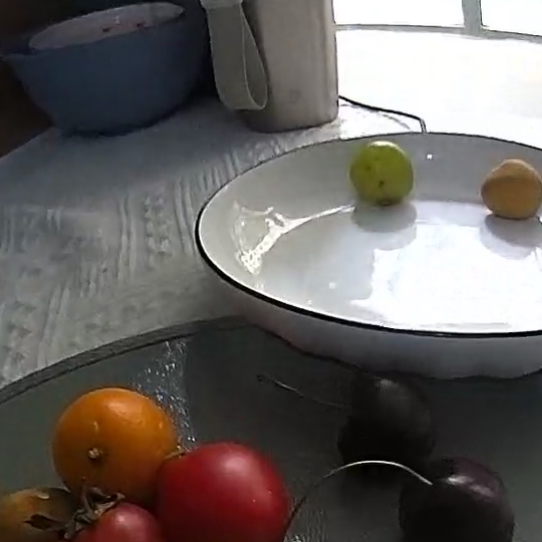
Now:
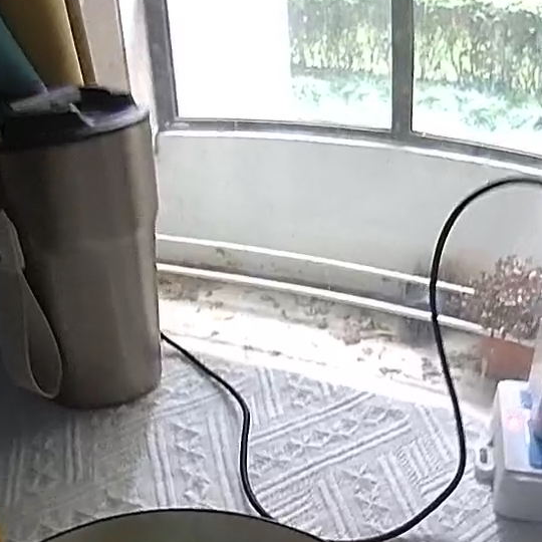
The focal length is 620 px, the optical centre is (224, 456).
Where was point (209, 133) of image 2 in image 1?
hidden
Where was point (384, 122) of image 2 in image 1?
[459, 16]
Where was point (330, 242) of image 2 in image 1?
hidden
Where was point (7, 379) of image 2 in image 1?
[202, 126]
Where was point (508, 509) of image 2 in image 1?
out of view
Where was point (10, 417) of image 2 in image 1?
[215, 140]
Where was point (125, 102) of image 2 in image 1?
out of view
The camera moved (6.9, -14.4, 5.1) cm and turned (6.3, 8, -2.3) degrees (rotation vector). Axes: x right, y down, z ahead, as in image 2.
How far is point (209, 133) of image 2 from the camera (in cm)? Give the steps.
Same point in image 1: hidden, so can't triangulate
Estimated depth: about 167.5 cm
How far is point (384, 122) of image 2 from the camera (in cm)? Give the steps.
Same point in image 1: (459, 16)
Lens distortion: too large to triangulate
Estimated depth: about 153.4 cm
